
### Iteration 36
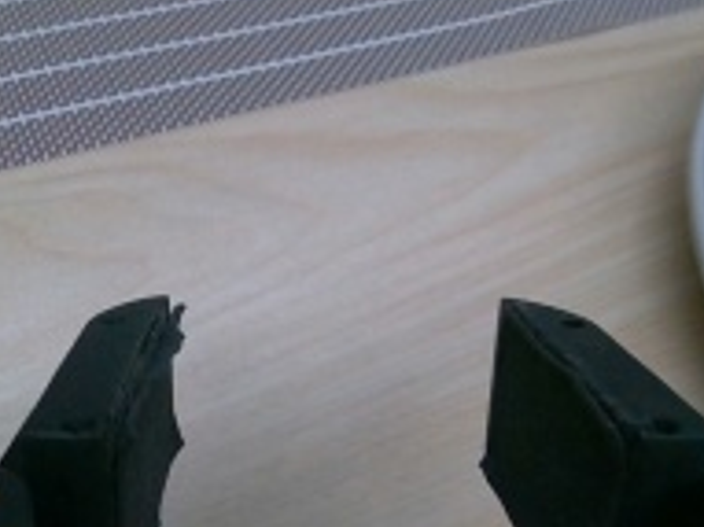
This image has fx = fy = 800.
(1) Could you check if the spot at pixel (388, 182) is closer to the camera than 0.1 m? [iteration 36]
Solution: Nope
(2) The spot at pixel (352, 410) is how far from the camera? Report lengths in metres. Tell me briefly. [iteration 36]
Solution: 0.152 m, roughly.

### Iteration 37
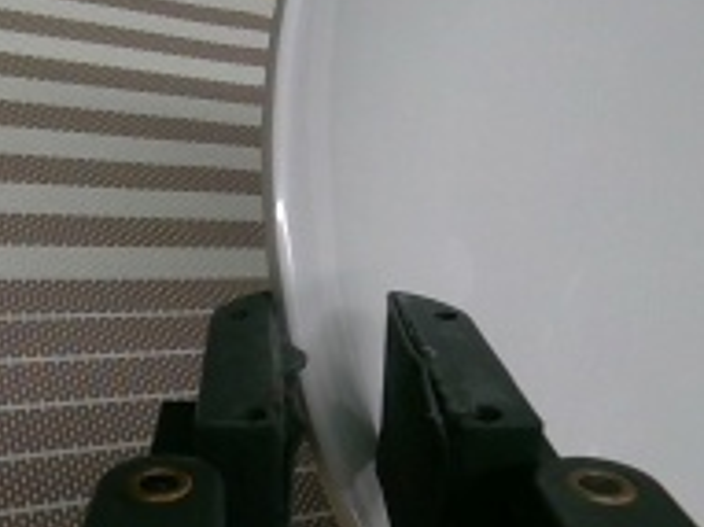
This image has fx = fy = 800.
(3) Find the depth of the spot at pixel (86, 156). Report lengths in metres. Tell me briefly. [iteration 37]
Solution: Close to 0.243 m.
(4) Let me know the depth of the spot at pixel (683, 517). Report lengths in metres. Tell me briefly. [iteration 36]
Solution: 0.076 m or so.
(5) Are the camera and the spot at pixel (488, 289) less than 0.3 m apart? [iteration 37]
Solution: Yep
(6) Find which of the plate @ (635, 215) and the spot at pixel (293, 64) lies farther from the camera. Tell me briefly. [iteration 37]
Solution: The plate @ (635, 215) is the farther one.
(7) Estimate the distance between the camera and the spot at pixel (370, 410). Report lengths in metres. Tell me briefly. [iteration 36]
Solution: That's 0.152 m.
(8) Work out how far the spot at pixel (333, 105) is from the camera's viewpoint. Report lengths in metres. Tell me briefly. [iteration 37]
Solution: That's 0.127 m.
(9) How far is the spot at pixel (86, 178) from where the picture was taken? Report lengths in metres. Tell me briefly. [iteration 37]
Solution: Depth: 0.237 m.
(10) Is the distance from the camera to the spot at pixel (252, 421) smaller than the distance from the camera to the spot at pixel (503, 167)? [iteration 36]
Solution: Yep
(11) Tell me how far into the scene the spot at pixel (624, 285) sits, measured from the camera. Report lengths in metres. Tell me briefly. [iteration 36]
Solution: The camera is 0.182 m from the spot at pixel (624, 285).
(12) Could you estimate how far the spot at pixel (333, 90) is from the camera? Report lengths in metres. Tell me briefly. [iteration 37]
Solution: It's 0.127 m away.
